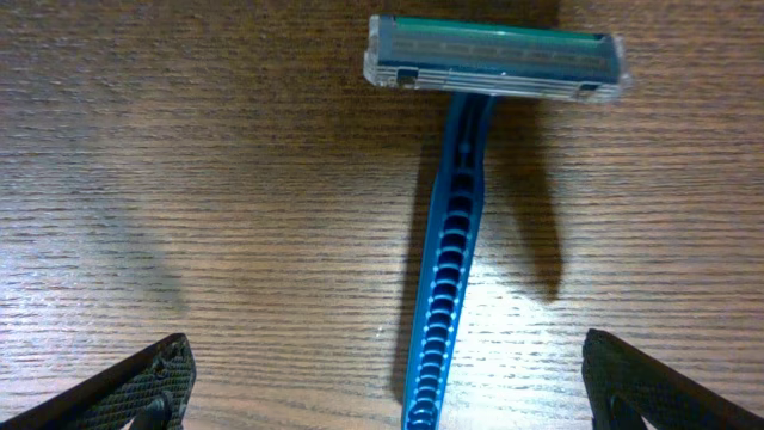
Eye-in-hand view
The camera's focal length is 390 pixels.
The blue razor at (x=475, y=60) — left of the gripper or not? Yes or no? No
